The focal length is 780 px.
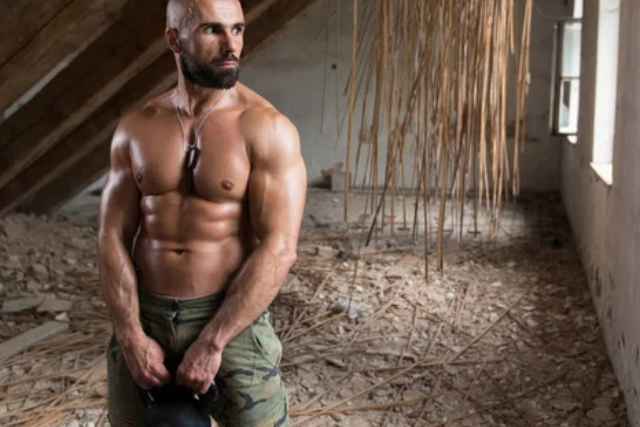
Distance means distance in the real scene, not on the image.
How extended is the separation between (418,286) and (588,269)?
0.94 meters

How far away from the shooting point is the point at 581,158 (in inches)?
201

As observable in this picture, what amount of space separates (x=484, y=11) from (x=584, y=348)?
77.6 inches

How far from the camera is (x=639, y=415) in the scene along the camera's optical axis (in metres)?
2.48

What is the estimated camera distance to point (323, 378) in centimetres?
313

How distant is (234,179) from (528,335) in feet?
7.76

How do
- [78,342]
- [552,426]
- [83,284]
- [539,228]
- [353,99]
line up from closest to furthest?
[353,99], [552,426], [78,342], [83,284], [539,228]

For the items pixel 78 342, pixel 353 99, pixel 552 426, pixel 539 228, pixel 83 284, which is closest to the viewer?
pixel 353 99

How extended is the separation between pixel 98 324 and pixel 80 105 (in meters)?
1.15

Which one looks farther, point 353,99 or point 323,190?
point 323,190

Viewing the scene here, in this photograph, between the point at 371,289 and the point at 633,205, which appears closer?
the point at 633,205

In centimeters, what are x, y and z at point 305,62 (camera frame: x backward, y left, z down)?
(-786, 15, -154)

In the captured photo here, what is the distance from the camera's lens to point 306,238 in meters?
5.64

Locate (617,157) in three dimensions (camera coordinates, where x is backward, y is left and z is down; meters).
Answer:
(-3.20, -1.23, -0.23)

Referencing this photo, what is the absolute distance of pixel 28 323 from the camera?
12.2 feet

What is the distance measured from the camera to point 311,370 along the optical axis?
126 inches

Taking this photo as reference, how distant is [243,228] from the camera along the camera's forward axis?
1.63m

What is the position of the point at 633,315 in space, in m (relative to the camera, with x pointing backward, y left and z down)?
(-2.65, -1.07, 0.35)

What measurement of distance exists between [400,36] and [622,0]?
1703mm

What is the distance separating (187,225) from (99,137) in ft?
11.0

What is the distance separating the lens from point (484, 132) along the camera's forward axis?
1958 millimetres

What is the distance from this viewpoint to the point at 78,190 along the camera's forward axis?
5621mm
